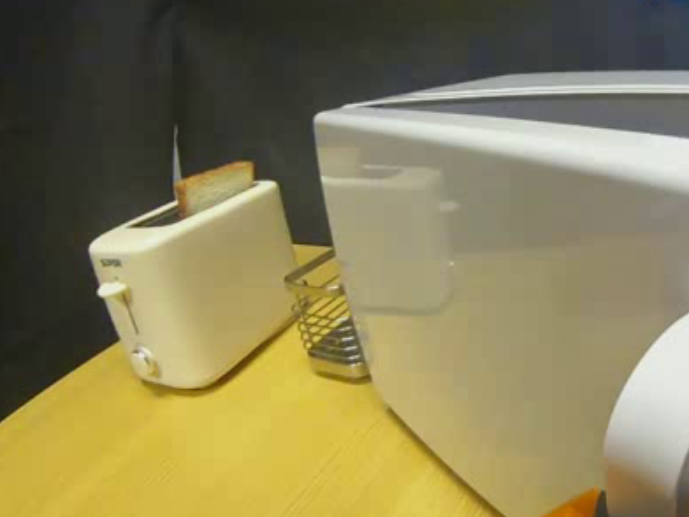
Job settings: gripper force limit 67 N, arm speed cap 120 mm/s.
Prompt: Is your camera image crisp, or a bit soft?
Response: It's a bit soft, with fine details slightly blurred.

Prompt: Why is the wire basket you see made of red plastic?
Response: It isn't red plastic; the basket is silver-coloured metal wire.

Prompt: what depth is the spot at pixel 417,21 at
(Unit: centimeters)
Response: 72.4

Prompt: Which lies at the greater depth: the spot at pixel 635,422 or the point seen at 637,282?
Response: point seen at 637,282

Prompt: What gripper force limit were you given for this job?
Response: 67 N

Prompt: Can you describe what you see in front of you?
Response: I see a cream toaster with a slice of bread sticking out of its top, standing on a light wooden table. Next to it is a metal wire basket, and a large, glossy white object fills much of the right side. The background is dark.

